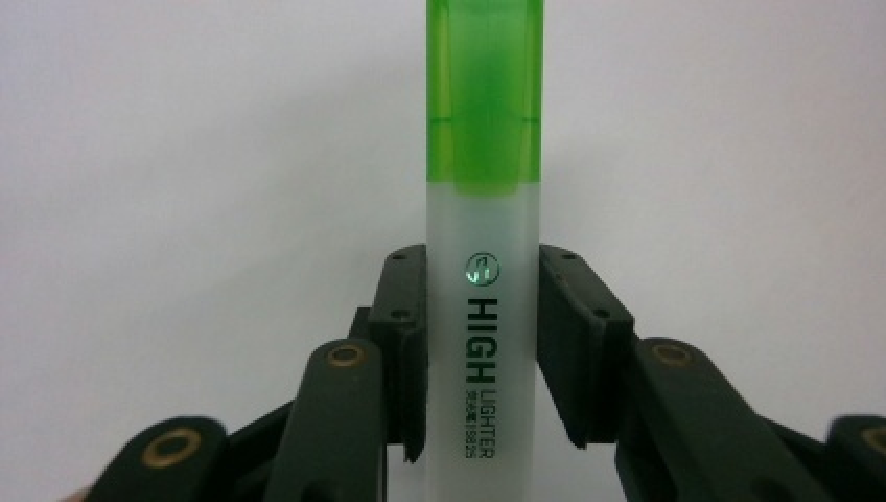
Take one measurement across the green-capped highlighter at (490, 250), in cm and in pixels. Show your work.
Real size ≈ 2.0 cm
Edges: (429, 250), (535, 251)
Apparent size = √((535 − 429)² + (251 − 250)²) = 106 px
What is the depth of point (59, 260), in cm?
14.9
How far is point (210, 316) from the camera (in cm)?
14.7
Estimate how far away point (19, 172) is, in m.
0.156
